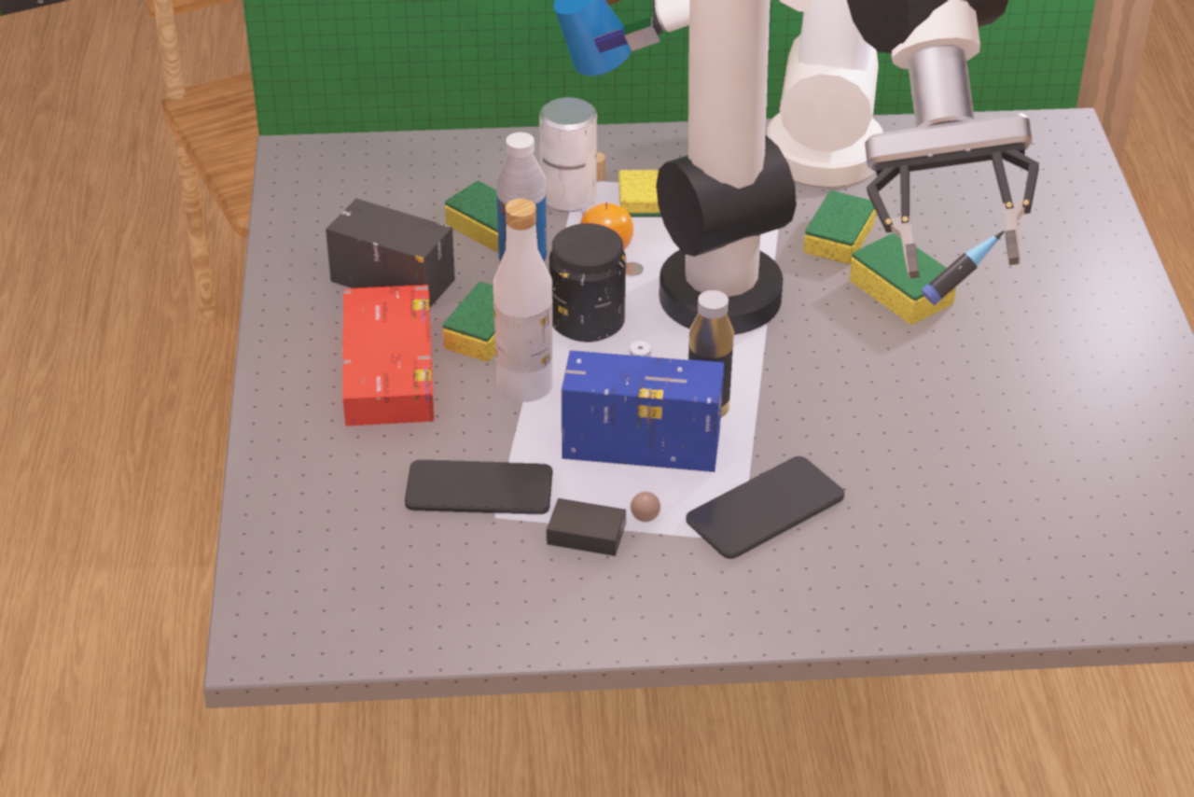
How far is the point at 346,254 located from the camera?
7.754ft

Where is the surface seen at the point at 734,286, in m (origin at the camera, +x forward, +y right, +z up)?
(2.322, 0.151, 0.122)

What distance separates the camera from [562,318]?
2307 millimetres

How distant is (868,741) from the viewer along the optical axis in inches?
117.82

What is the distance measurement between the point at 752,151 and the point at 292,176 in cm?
63.1

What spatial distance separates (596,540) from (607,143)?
71.6 centimetres

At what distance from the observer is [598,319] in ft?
7.53

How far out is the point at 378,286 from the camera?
2.37 m

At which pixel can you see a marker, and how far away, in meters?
[958,271], 1.900 meters

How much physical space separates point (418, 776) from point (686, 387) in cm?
103.7

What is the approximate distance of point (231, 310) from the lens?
146.73 inches

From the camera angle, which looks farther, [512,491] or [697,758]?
[697,758]

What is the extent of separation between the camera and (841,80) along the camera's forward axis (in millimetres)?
2458

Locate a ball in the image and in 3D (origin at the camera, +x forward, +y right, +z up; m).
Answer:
[645, 506], at (2.089, 0.048, -0.106)

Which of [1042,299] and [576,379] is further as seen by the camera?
[1042,299]

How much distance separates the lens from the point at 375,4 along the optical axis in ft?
8.62

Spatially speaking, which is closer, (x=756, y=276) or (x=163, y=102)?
(x=756, y=276)

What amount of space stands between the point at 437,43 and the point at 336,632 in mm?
949

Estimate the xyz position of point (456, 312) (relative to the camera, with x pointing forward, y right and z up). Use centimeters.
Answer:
(230.6, -15.3, 9.4)
